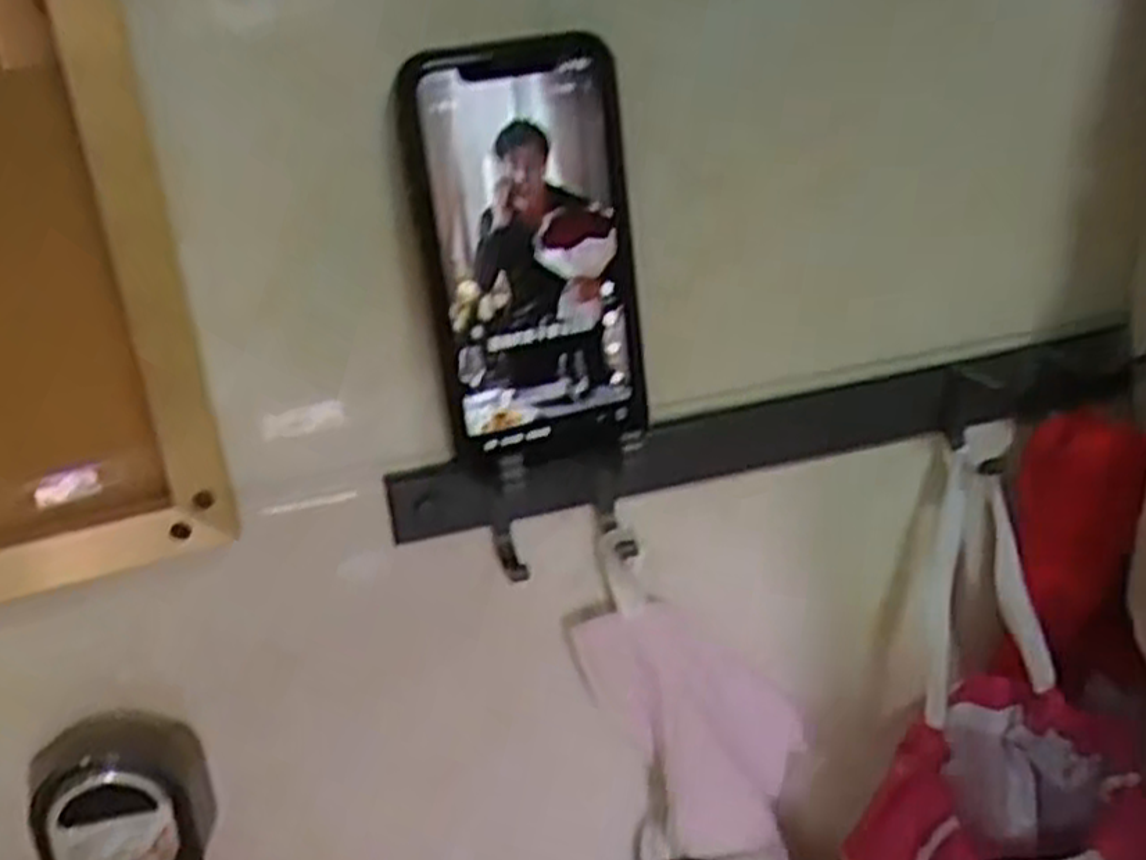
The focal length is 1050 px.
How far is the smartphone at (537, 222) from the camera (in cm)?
37.2
